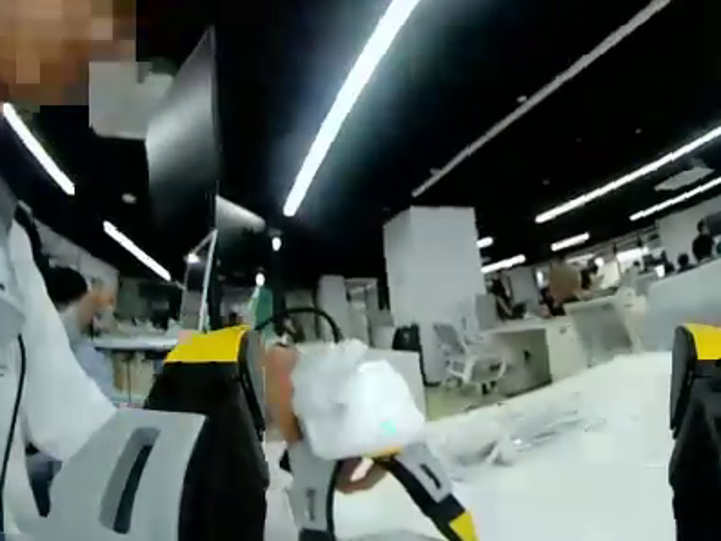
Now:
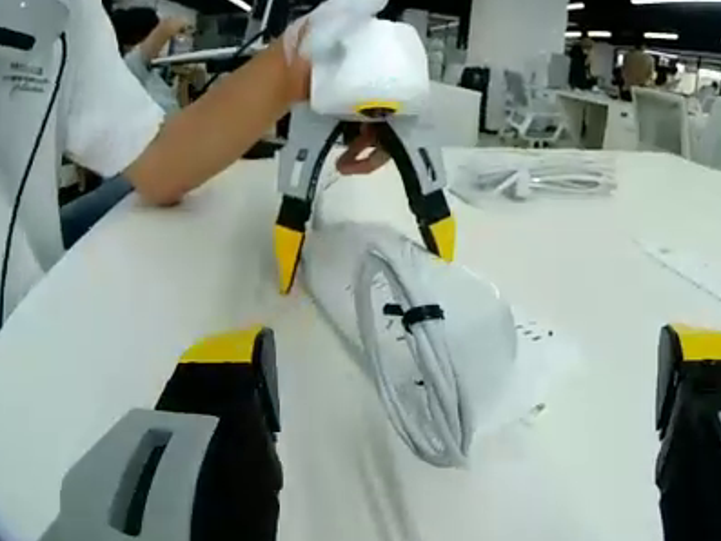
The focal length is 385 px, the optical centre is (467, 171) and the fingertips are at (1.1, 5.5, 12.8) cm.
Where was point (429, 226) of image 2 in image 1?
[447, 524]
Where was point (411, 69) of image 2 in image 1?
[405, 413]
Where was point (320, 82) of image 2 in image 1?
[321, 435]
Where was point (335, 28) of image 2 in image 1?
[327, 388]
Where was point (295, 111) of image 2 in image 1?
[293, 452]
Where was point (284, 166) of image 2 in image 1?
[295, 502]
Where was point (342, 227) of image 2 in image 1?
out of view
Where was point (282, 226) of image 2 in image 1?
out of view
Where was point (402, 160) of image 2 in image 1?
[406, 482]
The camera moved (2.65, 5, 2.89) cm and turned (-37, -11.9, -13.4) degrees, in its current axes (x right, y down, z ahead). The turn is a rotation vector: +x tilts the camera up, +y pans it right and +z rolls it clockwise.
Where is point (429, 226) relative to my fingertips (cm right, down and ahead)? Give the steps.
Match in image 1: (447, 524)
Lens distortion: too large to triangulate
Depth ≈ 28.5 cm
Right of the camera = (x - centre x) × depth / focal length = (429 - 467) × 28.5 / 385 = -2.8 cm
Down from the camera = (y - centre y) × depth / focal length = (226 - 171) × 28.5 / 385 = 4.1 cm
Offset = (right, down, depth) - fingertips = (-2.8, 4.1, 28.5) - (1.1, 5.5, 12.8) = (-3.9, -1.4, 15.7) cm
Between the fingers? no
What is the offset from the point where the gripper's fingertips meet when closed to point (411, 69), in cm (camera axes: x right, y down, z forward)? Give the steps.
Match in image 1: (405, 413)
Lens distortion: too large to triangulate
Depth ≈ 22.7 cm
Right of the camera ≈ -3.4 cm
Down from the camera ≈ -6.2 cm
Offset = (right, down, depth) - fingertips = (-3.4, -6.2, 22.7) - (1.1, 5.5, 12.8) = (-4.5, -11.7, 9.9) cm
Between the fingers? no
